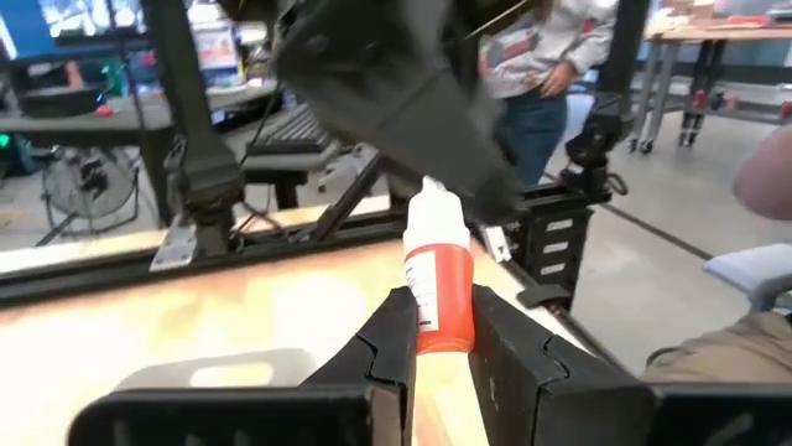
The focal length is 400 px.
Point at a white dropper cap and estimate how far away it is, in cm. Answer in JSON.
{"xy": [436, 221], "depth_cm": 10.5}
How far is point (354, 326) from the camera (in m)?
0.431
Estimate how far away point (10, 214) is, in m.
2.816
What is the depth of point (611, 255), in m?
2.070
